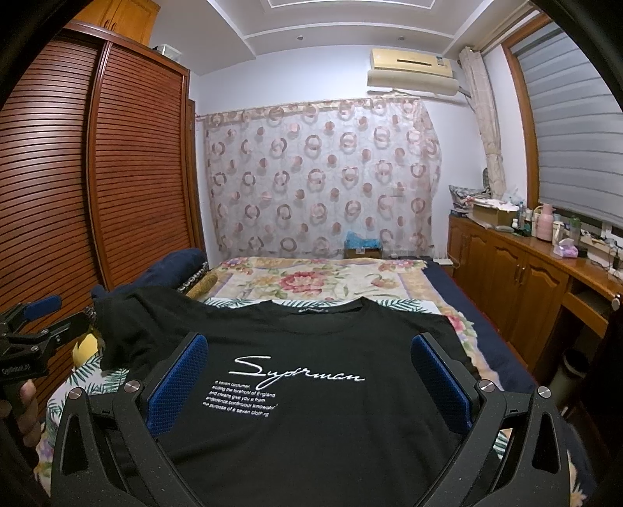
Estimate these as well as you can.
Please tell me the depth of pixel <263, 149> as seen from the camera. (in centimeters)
203.6 centimeters.

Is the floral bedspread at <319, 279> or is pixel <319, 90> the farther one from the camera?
Pixel <319, 90>.

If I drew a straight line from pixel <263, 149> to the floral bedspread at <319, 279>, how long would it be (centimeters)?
144.3 centimeters.

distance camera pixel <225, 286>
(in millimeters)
1264 millimeters.

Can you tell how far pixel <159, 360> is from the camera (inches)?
12.7 inches.

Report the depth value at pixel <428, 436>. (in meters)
0.192 meters.

